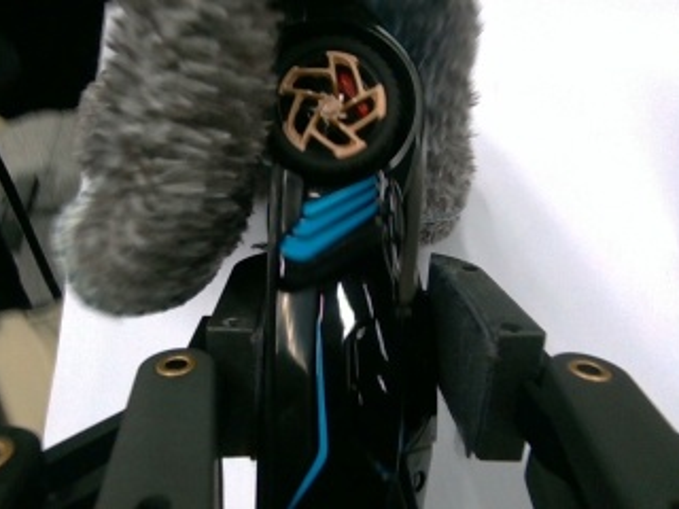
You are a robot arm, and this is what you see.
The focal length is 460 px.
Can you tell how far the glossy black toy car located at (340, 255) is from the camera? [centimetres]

About 8 centimetres

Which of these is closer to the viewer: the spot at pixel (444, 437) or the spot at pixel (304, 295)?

The spot at pixel (304, 295)

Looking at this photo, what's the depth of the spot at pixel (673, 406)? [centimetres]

About 16 centimetres

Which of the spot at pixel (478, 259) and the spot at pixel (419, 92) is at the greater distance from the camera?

The spot at pixel (478, 259)

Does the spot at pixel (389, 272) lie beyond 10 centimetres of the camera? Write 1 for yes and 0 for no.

0

